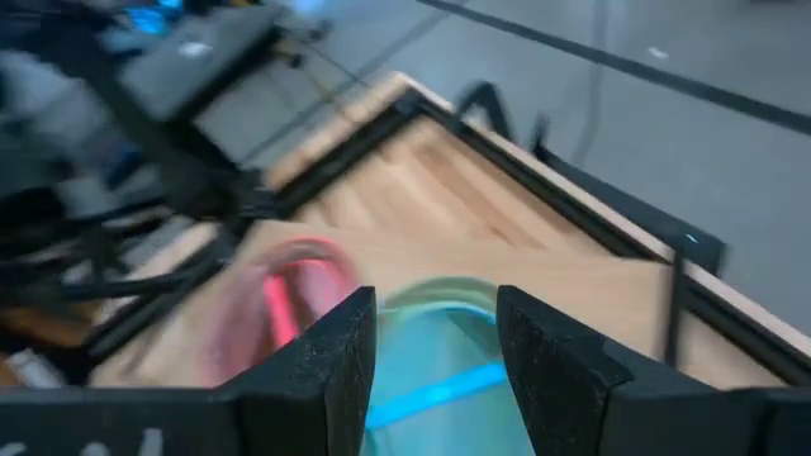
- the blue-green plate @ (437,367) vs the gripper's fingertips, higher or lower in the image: Lower.
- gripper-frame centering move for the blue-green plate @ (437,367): 1.3 cm right; 12.9 cm down.
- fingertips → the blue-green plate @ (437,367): 18.5 cm.
